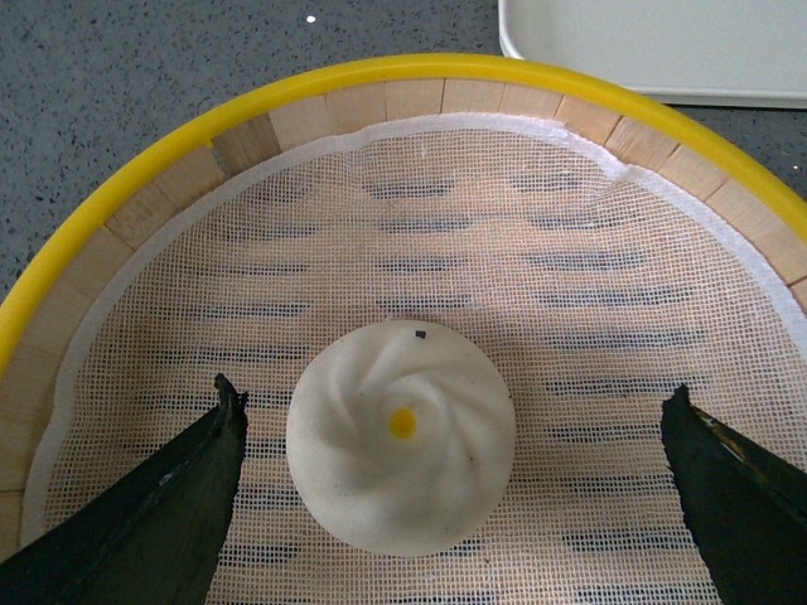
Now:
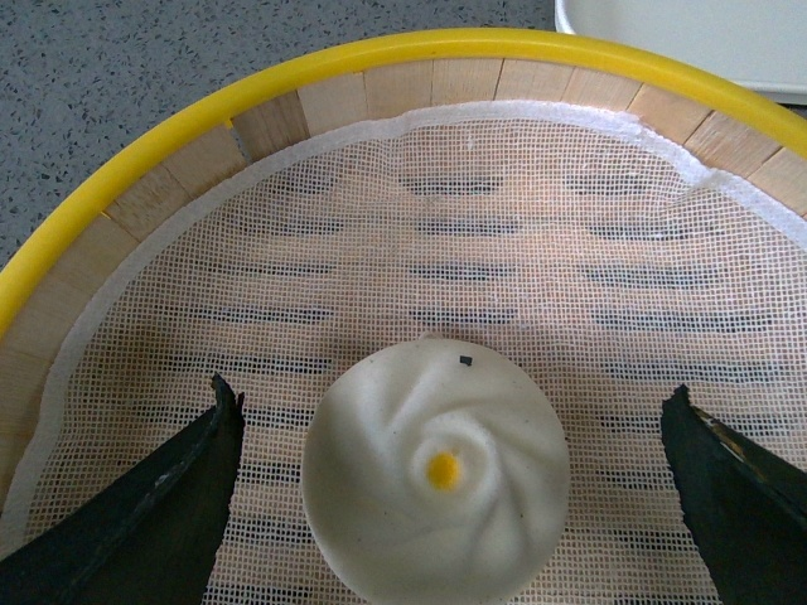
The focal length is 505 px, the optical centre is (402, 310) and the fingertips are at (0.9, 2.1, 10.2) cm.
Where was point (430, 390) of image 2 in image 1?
[391, 359]
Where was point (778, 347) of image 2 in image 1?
[694, 314]
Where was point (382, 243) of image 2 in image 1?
[350, 243]
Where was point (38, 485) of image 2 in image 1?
[54, 467]
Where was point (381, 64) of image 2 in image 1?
[340, 88]
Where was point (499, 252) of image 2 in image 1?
[453, 245]
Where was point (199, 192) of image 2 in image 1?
[186, 204]
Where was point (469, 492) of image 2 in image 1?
[425, 439]
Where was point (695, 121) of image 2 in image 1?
[610, 125]
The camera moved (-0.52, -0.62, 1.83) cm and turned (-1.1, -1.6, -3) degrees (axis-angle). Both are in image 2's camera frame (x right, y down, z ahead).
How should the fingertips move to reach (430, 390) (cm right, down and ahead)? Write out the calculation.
Same point in image 1: (391, 359)
Lens distortion: small
Without the rotation = (391, 359) rotated by (1.1, 1.6, 3) degrees = (403, 349)
Parallax in y = 349 - 390 = -41 px
Pixels from centre = 349 - 310 = 39 px
Depth = (focal length · move down - pixels from centre · move ahead) / parallax = (505 · (-0.62) - 39 · 1.83) / (-41) = (-313.1 - 71.37) / (-41) = -384.47 / (-41) = 9.4 cm
Right of the camera = (x - centre x) · depth / focal length = (430 - 402) · 9.4 / 505 = 0.5 cm
Down from the camera = (y - centre y) · depth / focal length = (390 - 310) · 9.4 / 505 = 1.5 cm
From the fingertips = (right, down, depth) - fingertips = (0.5, 1.5, 9.4) - (0.9, 2.1, 10.2) = (-0.4, -0.6, -0.8) cm
Between the fingers? yes
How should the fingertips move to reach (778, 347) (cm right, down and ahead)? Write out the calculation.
Same point in image 1: (694, 314)
Lens distortion: small
Without the rotation = (694, 314) rotated by (1.1, 1.6, 3) degrees = (713, 320)
Parallax in x = 713 - 778 = -65 px
Pixels from centre = 713 - 402 = 311 px
Depth = (focal length · move right - pixels from centre · move ahead) / parallax = (505 · (-0.52) - 311 · 1.83) / (-65) = (-262.6 - 569.13) / (-65) = -831.73 / (-65) = 12.8 cm
Right of the camera ≈ 9.7 cm
Down from the camera ≈ 1.0 cm
From the fingertips = (right, down, depth) - fingertips = (9.7, 1.0, 12.8) - (0.9, 2.1, 10.2) = (8.8, -1.1, 2.6) cm
Between the fingers? no
